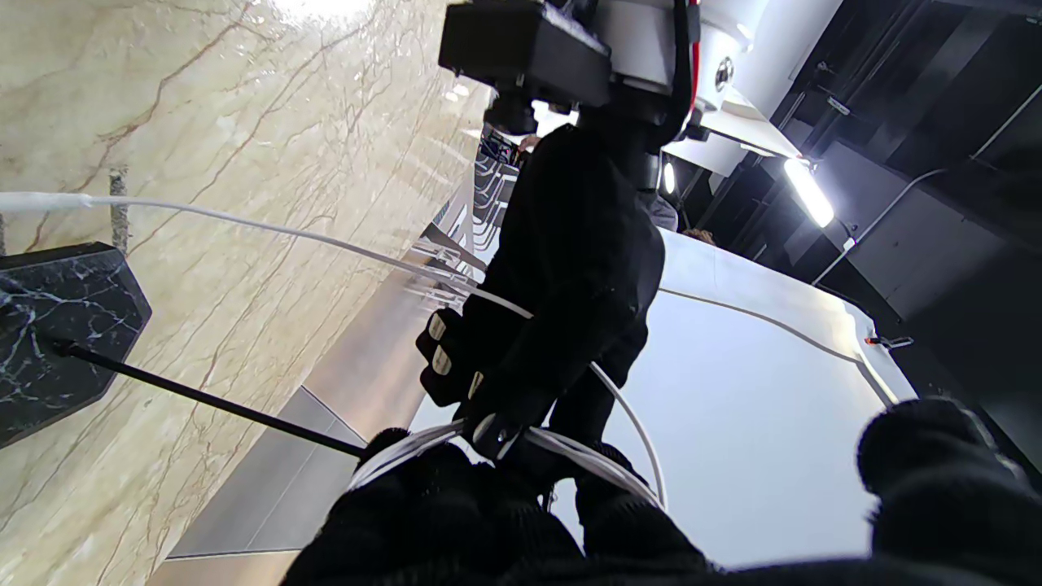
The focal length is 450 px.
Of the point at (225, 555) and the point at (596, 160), the point at (596, 160) is higher.
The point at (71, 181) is 0 millimeters above the table.
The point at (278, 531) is 58 millimeters above the table.
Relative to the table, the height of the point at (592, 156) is 209 millimeters.
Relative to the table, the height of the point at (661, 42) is 215 millimeters.
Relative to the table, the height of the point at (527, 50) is 181 millimeters.
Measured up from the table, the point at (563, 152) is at 198 millimeters.
